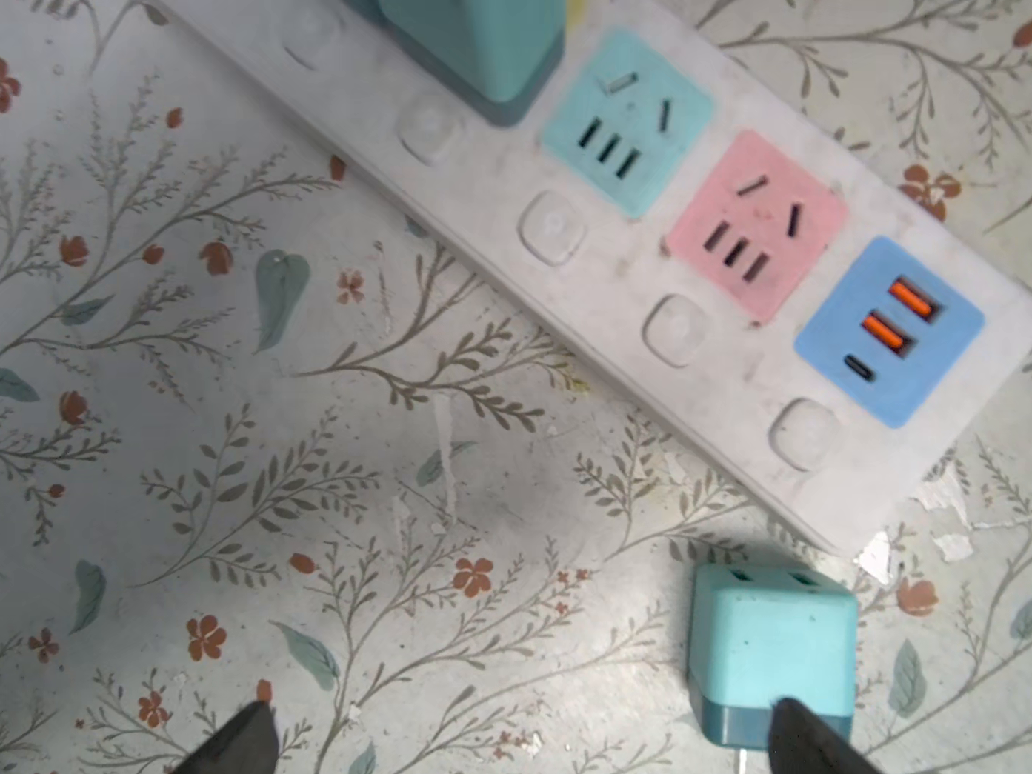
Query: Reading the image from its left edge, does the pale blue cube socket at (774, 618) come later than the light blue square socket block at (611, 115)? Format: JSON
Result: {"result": "yes"}
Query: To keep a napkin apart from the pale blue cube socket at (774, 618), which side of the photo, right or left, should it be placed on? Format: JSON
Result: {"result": "left"}
